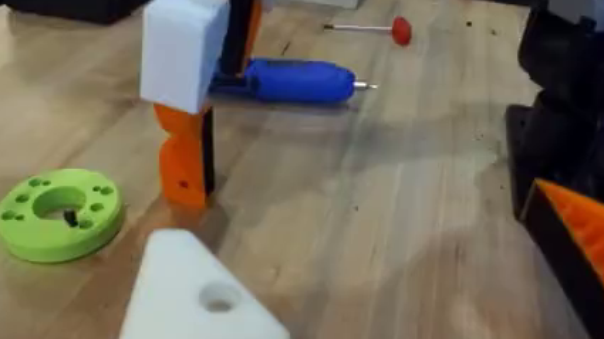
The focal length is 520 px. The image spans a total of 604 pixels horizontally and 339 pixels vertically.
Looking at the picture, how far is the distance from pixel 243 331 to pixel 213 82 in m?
0.451

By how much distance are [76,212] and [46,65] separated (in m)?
0.311

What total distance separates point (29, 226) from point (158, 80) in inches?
6.58

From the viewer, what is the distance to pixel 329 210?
1.407ft

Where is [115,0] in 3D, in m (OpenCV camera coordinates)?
(-0.252, -0.229, 0.696)

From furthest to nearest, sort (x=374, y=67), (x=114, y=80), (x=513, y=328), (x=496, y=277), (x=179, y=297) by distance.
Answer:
(x=374, y=67)
(x=114, y=80)
(x=496, y=277)
(x=513, y=328)
(x=179, y=297)

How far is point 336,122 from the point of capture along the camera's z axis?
543mm

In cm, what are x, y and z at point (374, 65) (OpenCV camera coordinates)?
(9.2, -13.2, 66.4)

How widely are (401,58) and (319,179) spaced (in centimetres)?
29.6

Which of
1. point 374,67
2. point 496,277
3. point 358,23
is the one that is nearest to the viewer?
point 496,277

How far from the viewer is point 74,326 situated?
12.57 inches

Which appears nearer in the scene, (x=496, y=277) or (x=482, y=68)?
(x=496, y=277)

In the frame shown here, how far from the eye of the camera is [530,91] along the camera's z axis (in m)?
0.636

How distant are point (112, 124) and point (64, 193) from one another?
12.7 centimetres

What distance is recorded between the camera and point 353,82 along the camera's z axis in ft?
1.808

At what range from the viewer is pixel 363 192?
0.452 m

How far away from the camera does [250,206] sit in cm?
42.6

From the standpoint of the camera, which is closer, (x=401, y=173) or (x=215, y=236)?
(x=215, y=236)

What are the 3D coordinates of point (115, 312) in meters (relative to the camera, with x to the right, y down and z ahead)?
(-0.121, 0.093, 0.331)

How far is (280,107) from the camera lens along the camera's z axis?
1.833 feet

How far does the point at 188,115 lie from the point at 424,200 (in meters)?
0.214

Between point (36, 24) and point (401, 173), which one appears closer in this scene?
point (401, 173)

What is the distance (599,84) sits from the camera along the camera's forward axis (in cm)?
40.0
